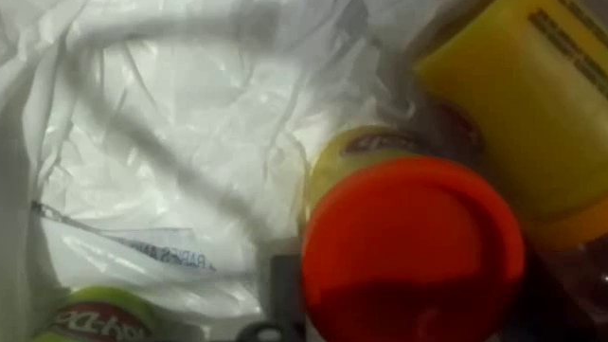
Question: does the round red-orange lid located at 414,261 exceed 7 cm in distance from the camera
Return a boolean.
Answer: true

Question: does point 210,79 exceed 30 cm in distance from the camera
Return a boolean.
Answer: false

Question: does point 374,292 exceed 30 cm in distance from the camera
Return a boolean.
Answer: false

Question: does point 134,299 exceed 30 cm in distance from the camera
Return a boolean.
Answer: false

